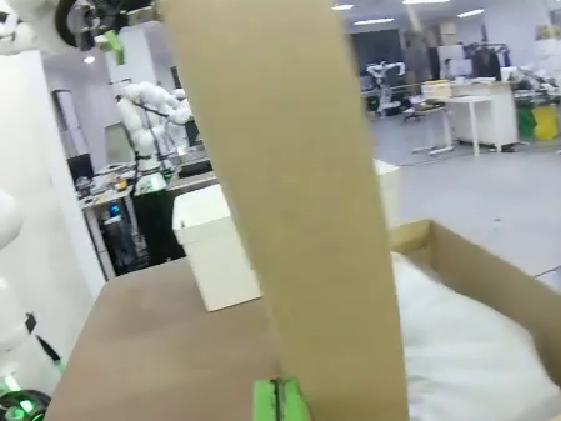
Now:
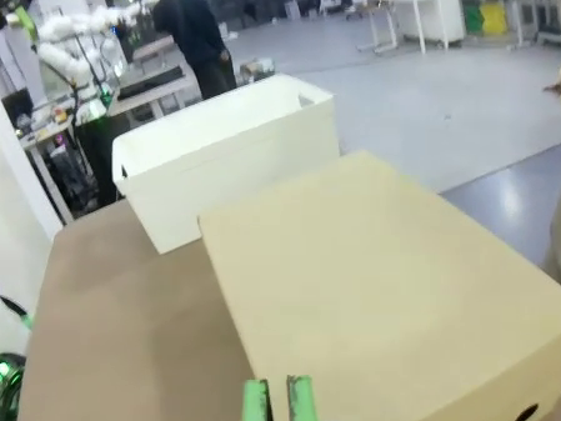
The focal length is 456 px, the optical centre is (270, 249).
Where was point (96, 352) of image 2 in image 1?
[131, 397]
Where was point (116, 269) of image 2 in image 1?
[162, 321]
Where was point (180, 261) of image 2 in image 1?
[230, 319]
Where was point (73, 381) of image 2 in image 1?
out of view
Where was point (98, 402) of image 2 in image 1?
out of view
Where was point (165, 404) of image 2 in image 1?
out of view
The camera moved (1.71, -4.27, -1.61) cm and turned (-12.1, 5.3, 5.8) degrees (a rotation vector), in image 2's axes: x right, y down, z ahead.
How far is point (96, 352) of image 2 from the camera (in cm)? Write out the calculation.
In image 1: (131, 397)
Lens distortion: too large to triangulate
Depth by eye: about 52.5 cm
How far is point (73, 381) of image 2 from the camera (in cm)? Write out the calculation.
In image 1: out of view, so can't triangulate
Depth by eye: about 49.5 cm
